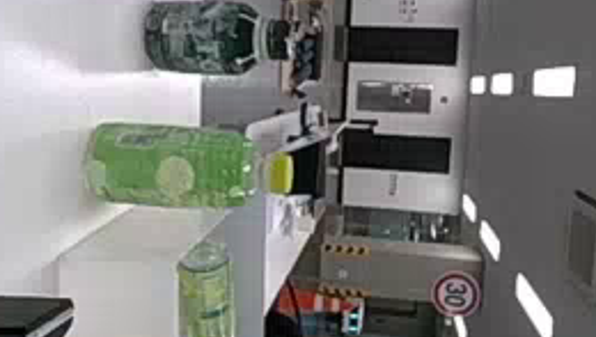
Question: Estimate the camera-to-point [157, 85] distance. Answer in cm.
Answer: Approximately 47.6 centimeters.

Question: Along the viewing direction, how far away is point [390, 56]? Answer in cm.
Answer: The depth is 741.3 centimeters.

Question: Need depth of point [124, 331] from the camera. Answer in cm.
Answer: 35.2 centimeters, roughly.

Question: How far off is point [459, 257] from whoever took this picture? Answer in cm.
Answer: It's about 739.6 centimeters away.

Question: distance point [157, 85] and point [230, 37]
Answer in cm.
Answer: That's roughly 10.0 centimeters.

